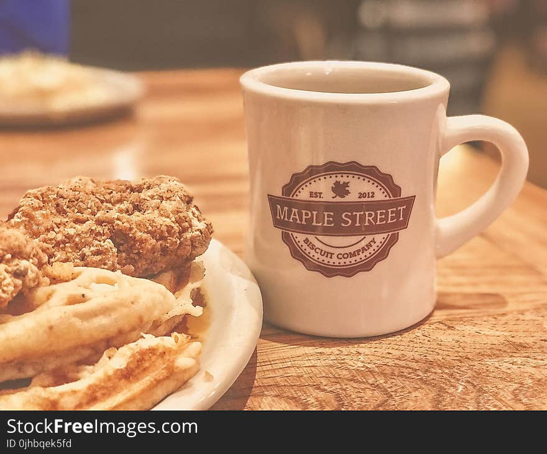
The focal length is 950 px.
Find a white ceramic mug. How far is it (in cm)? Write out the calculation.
Pixel: (357, 193)
Edge pixels: (332, 334), (380, 63)
Span in pixels = sqrt((380 - 332)^2 + (334 - 63)^2) = 275 px
Physical span ≈ 10.9 cm
Depth = focal length * physical span / span in pixels = 950 * 10.9 / 275 = 37.7 cm
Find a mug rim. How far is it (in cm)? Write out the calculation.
Pixel: (312, 95)
Edge pixels: (239, 80), (448, 84)
Span in pixels = sqrt((448 - 239)^2 + (84 - 80)^2) = 209 px
Physical span ≈ 8.2 cm
Depth = focal length * physical span / span in pixels = 950 * 8.2 / 209 = 37.3 cm
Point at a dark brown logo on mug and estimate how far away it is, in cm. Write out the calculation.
Pixel: (340, 217)
Edge pixels: (273, 221), (409, 213)
Span in pixels = sqrt((409 - 273)^2 + (221 - 213)^2) = 136 px
Physical span ≈ 5.3 cm
Depth = focal length * physical span / span in pixels = 950 * 5.3 / 136 = 37.0 cm
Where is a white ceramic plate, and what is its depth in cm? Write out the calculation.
Pixel: (222, 330)
Edge pixels: (202, 408), (240, 259)
Span in pixels = sqrt((240 - 202)^2 + (408 - 259)^2) = 154 px
Physical span ≈ 5.7 cm
Depth = focal length * physical span / span in pixels = 950 * 5.7 / 154 = 35.2 cm
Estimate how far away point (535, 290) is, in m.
0.438
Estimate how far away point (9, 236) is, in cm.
32.3
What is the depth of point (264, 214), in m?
0.384
